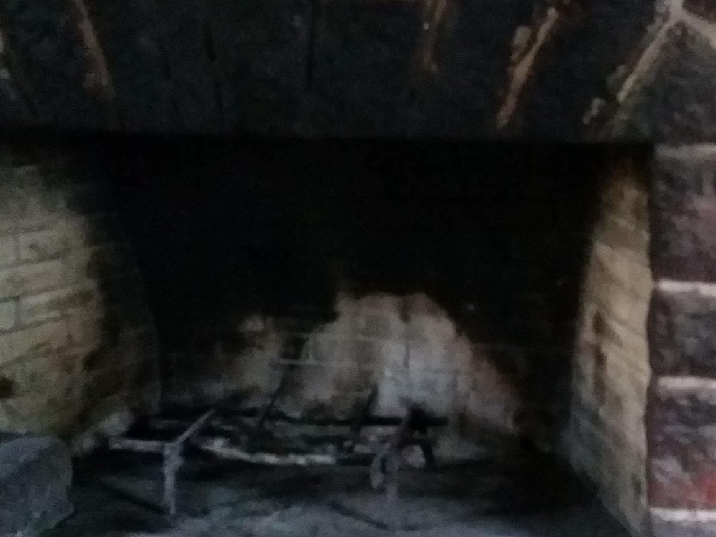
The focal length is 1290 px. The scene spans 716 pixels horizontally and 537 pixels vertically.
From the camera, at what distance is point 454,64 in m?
2.12

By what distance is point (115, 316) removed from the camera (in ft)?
9.74

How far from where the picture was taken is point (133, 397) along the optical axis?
3.02 m

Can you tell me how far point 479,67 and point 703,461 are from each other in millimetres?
773

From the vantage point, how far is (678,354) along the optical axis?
2140 millimetres

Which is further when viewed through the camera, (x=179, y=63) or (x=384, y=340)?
(x=384, y=340)

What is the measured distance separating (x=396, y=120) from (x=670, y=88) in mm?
467

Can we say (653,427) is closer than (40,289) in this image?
Yes

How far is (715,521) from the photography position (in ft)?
7.20

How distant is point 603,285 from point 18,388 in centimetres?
125

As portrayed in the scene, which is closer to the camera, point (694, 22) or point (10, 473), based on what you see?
point (694, 22)

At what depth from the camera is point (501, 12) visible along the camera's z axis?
206 cm

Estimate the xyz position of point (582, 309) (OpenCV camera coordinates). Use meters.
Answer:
(0.46, 0.09, 2.64)

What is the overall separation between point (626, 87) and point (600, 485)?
89cm

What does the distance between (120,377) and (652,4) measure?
1.56m

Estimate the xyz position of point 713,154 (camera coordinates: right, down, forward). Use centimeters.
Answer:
(58, -18, 205)

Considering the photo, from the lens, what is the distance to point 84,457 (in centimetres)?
291

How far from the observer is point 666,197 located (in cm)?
208

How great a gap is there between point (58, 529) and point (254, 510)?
14.9 inches

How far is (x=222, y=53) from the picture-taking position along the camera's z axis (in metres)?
2.22

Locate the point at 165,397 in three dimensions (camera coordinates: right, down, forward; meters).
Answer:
(-0.44, 0.30, 3.06)
